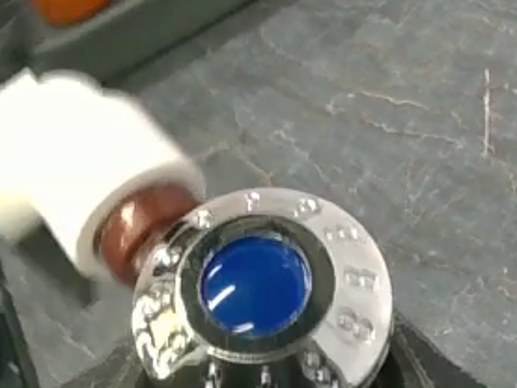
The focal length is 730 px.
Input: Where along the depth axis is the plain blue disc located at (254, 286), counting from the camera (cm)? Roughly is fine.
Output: 11 cm
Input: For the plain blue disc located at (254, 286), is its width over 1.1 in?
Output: No
